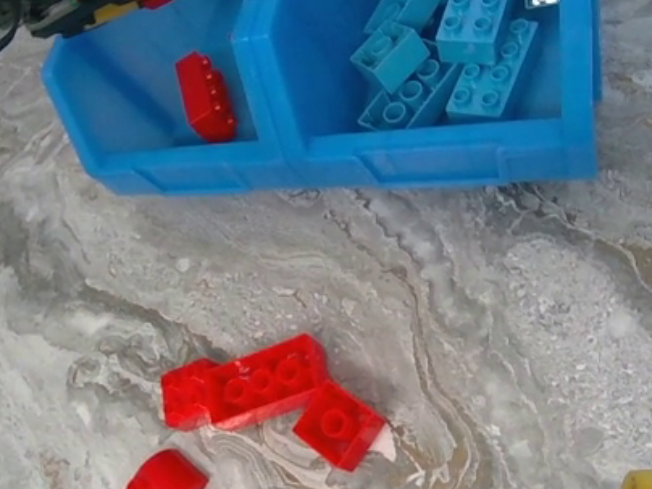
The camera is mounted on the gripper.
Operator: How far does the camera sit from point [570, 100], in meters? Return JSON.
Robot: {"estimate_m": 0.27}
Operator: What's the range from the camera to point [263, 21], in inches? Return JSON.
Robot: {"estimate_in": 12}
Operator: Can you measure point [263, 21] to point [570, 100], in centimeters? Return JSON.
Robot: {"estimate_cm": 15}
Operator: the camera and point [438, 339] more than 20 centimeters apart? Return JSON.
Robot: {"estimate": true}
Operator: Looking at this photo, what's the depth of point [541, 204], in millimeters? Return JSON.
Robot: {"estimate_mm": 333}
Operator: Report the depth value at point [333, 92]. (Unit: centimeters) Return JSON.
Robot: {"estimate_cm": 36}
